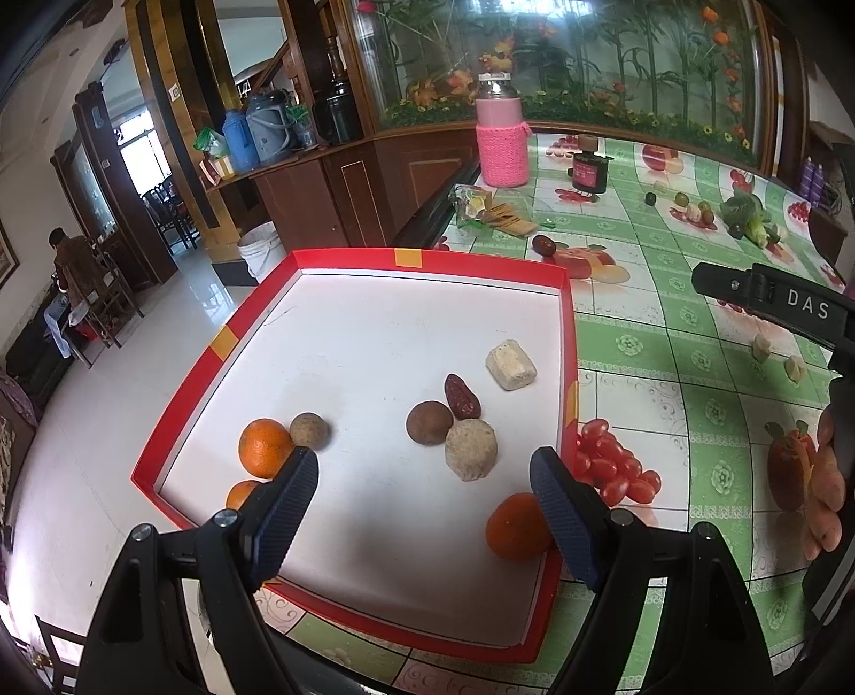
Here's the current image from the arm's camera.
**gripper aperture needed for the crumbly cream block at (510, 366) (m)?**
0.024 m

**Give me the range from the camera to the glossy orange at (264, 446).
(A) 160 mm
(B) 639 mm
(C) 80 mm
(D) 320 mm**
A

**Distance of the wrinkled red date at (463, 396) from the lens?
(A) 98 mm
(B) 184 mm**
B

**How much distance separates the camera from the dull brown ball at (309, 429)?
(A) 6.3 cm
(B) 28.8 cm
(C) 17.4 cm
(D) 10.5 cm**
C

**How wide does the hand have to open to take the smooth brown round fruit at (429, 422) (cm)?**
2.3 cm

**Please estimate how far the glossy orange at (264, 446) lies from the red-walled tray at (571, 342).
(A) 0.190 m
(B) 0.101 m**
A

